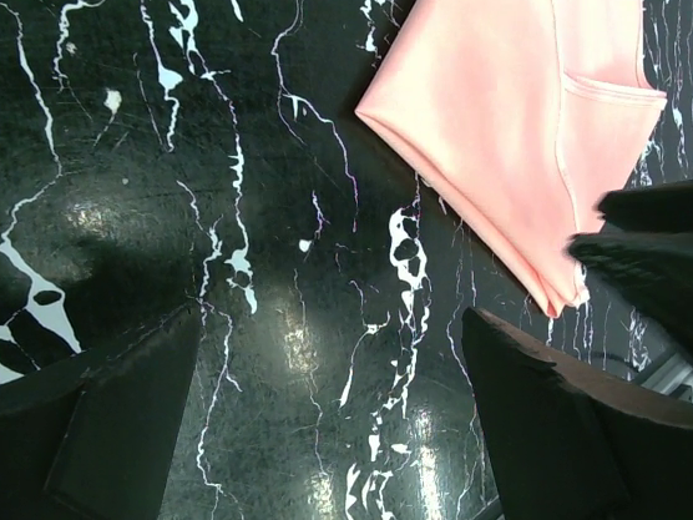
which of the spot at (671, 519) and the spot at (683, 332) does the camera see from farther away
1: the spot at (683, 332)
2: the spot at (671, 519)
1
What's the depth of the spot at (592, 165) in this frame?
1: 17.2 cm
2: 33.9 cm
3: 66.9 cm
2
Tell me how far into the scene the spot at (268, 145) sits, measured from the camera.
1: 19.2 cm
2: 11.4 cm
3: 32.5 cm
1
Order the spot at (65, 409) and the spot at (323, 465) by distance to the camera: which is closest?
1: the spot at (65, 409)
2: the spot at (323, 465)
1
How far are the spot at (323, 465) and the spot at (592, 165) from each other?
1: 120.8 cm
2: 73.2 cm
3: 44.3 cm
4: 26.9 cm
4
